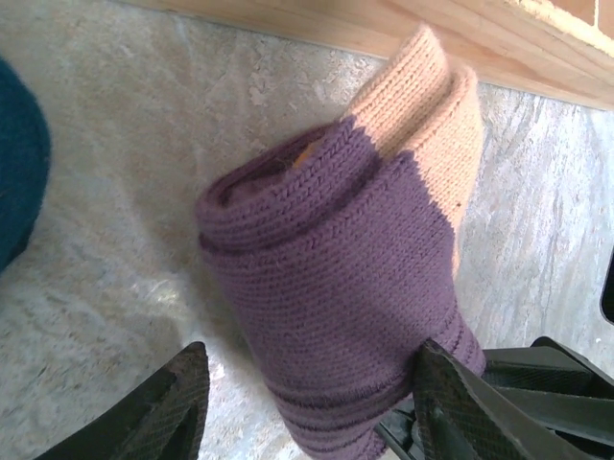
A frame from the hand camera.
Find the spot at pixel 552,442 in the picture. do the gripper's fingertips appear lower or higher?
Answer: Higher.
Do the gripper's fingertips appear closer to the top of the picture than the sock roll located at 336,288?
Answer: No.
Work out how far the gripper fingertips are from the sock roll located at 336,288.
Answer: 2.7 centimeters.
